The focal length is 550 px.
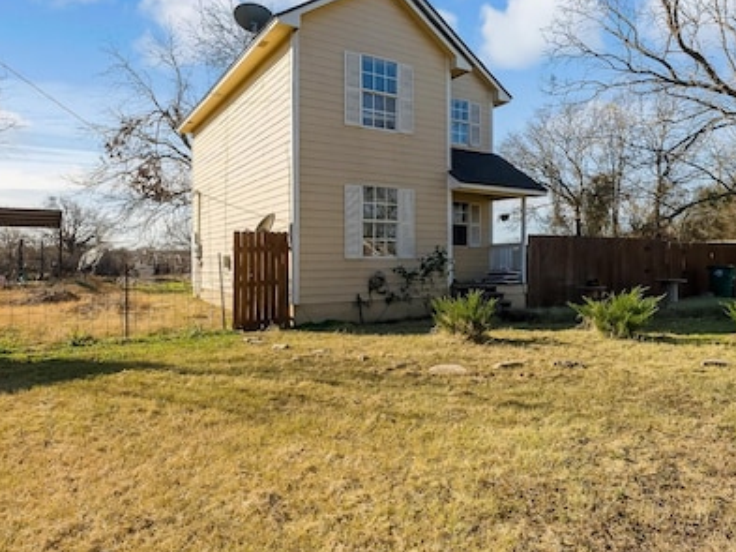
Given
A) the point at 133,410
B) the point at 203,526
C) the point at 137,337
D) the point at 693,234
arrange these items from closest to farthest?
the point at 203,526 → the point at 133,410 → the point at 137,337 → the point at 693,234

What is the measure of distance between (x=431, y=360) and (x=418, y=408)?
224 centimetres

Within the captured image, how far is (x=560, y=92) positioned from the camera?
1097cm

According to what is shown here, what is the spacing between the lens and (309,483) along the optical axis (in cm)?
328

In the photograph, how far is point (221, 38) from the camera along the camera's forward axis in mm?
24237

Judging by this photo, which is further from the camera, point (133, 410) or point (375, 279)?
point (375, 279)

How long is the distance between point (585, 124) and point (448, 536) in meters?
26.5

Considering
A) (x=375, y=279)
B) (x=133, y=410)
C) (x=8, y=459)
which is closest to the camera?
(x=8, y=459)

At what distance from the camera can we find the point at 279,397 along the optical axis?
5.24 metres

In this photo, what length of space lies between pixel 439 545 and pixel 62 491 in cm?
219

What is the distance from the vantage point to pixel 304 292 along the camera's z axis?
10.5m

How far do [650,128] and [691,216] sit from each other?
15.3 metres

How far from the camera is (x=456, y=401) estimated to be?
4941mm

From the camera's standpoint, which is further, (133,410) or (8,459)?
(133,410)

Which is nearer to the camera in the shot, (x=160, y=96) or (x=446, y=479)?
(x=446, y=479)

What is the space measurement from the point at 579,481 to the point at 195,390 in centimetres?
378

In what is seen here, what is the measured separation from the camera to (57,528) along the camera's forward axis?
9.43 feet

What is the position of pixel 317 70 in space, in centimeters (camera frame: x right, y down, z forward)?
(-92, -394, 1050)

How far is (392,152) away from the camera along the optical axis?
11266 millimetres

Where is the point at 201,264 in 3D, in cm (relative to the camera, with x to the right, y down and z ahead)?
(-482, -35, 1673)

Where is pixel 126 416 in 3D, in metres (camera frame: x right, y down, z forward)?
(-1.96, 1.15, 4.76)

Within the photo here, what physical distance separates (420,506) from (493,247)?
11.2 m

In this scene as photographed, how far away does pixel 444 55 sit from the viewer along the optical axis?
11965 mm
